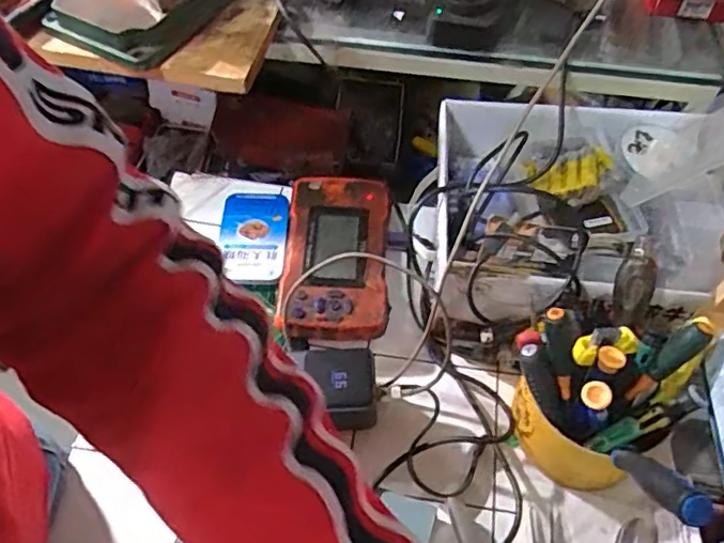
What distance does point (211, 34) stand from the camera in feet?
1.75

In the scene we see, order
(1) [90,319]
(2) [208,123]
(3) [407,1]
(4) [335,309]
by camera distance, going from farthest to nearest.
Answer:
1. (2) [208,123]
2. (3) [407,1]
3. (4) [335,309]
4. (1) [90,319]

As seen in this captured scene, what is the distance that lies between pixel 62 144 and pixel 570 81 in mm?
464

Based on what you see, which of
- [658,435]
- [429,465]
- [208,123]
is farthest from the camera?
[208,123]

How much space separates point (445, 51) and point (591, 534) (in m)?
0.42

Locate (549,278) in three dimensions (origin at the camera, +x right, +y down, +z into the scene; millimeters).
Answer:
(144, 5, 472)

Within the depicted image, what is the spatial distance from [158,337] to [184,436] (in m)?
0.04

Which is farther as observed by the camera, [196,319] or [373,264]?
[373,264]

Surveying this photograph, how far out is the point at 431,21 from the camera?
557 mm

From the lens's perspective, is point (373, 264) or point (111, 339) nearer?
point (111, 339)

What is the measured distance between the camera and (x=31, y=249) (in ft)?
0.80

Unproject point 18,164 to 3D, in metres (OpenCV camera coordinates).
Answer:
(-0.122, -0.039, 0.227)

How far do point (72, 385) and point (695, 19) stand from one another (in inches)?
24.22

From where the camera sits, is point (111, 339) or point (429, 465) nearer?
point (111, 339)

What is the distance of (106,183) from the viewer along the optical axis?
250 mm

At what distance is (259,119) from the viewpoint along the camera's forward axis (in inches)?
30.29

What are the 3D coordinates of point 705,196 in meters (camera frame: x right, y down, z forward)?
(0.275, -0.060, 0.486)

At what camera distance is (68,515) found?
18.42 inches

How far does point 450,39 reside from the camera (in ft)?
1.82

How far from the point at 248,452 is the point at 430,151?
622mm

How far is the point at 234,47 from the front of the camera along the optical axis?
0.53 meters

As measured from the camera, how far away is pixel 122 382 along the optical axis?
27.1 cm

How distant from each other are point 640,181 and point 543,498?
0.898 ft
